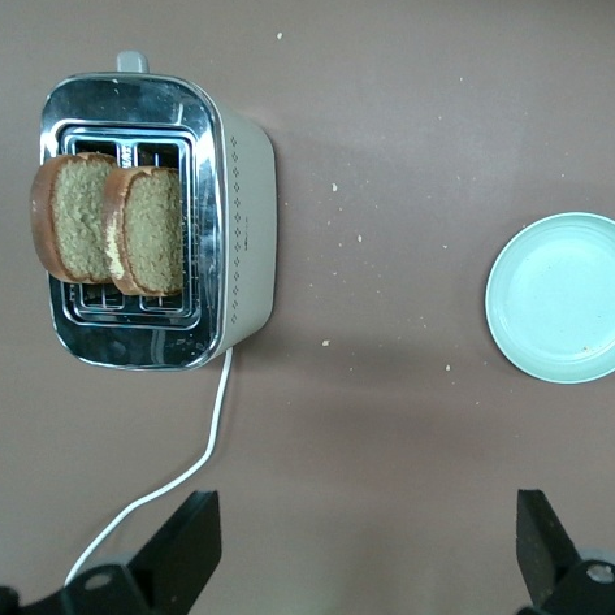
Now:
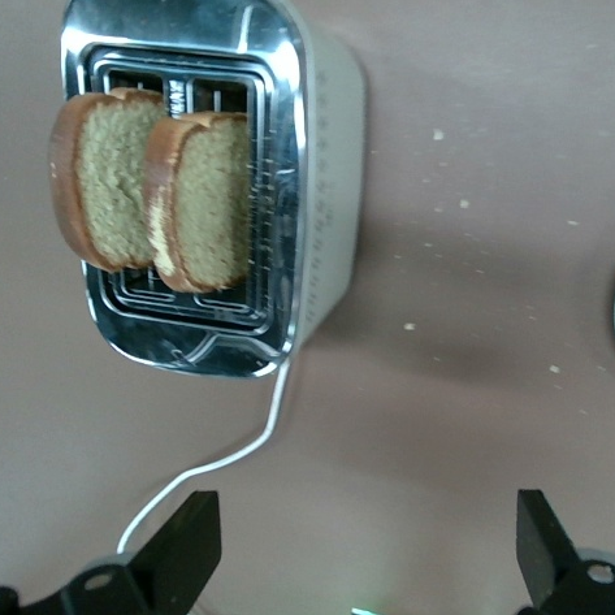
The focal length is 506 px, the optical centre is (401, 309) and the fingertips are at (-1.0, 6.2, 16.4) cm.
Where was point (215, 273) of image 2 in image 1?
[156, 282]
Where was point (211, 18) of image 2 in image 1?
[151, 103]
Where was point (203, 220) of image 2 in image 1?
[146, 240]
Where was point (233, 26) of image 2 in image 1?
[167, 107]
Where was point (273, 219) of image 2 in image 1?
[200, 239]
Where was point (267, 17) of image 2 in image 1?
[191, 101]
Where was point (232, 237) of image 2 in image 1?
[169, 257]
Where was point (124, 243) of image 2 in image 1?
[84, 262]
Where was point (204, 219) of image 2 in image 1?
[147, 239]
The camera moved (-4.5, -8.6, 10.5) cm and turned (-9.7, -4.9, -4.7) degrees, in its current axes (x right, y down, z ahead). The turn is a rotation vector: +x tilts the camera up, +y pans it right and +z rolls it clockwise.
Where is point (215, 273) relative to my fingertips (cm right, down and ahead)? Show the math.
In image 1: (156, 282)
Lens distortion: small
Without the rotation = (156, 282) rotated by (9.7, 4.9, 4.7) degrees = (208, 179)
Disparity in y = 179 - 273 = -94 px
Pixels from centre = 179 - 309 = -130 px
Depth = (focal length * move down - pixels from centre * move ahead) / disparity = (506 * (-8.6) - (-130) * 10.5) / (-94) = (-4351.6 - (-1365)) / (-94) = -2986.6 / (-94) = 31.8 cm
Right of the camera = (x - centre x) * depth / focal length = (215 - 401) * 31.8 / 506 = -11.7 cm
Down from the camera = (y - centre y) * depth / focal length = (273 - 309) * 31.8 / 506 = -2.3 cm
Offset = (right, down, depth) - fingertips = (-11.7, -2.3, 31.8) - (-1.0, 6.2, 16.4) = (-10.7, -8.5, 15.4) cm
Between the fingers? no
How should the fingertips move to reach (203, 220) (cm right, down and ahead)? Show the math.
In image 1: (146, 240)
Lens distortion: small
Without the rotation = (146, 240) rotated by (9.7, 4.9, 4.7) degrees = (199, 135)
Disparity in y = 135 - 220 = -85 px
Pixels from centre = 135 - 309 = -174 px
Depth = (focal length * move down - pixels from centre * move ahead) / disparity = (506 * (-8.6) - (-174) * 10.5) / (-85) = (-4351.6 - (-1827)) / (-85) = -2524.6 / (-85) = 29.7 cm
Right of the camera ≈ -11.7 cm
Down from the camera ≈ -5.3 cm
Offset = (right, down, depth) - fingertips = (-11.7, -5.3, 29.7) - (-1.0, 6.2, 16.4) = (-10.7, -11.5, 13.3) cm
Between the fingers? no
